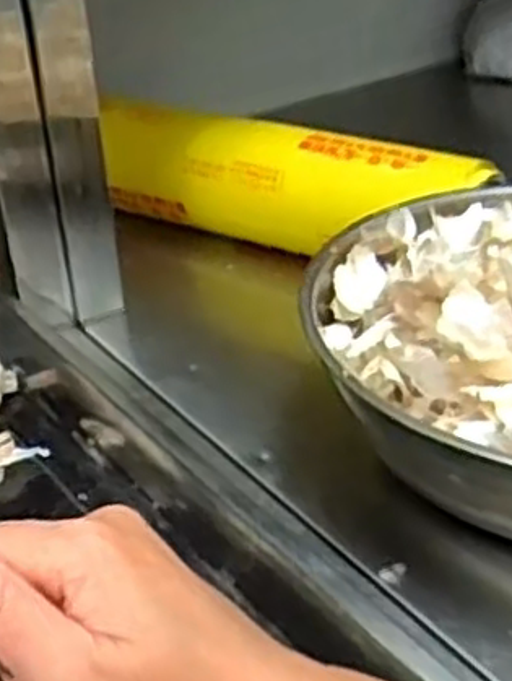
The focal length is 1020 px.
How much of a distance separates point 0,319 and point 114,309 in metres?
0.112

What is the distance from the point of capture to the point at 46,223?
710mm

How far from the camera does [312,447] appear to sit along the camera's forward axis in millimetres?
646

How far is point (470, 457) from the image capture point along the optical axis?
469 mm

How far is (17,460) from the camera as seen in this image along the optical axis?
1.965ft

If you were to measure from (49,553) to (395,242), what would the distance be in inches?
16.13

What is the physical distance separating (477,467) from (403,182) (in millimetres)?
315

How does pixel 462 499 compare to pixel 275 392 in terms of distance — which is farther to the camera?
pixel 275 392

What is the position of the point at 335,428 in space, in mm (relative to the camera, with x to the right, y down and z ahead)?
(51, 56, 647)

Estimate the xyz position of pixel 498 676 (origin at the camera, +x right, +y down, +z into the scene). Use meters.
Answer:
(0.110, 0.153, 0.460)

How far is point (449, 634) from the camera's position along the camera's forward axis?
1.600 feet

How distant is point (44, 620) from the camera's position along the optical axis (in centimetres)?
27.7

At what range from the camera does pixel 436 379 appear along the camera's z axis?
20.00 inches

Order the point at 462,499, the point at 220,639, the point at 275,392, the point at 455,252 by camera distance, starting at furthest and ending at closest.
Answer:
the point at 275,392
the point at 455,252
the point at 462,499
the point at 220,639

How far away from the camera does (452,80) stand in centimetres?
131.9

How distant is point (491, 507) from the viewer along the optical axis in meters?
0.496

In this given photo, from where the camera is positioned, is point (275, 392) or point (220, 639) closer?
point (220, 639)

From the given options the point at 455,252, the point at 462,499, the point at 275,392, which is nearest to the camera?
the point at 462,499

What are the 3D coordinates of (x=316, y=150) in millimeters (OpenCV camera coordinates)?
(46, -146, 787)

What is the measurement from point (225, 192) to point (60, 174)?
15.9 cm

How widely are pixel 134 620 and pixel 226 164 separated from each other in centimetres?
57.8

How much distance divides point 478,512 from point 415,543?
101 millimetres
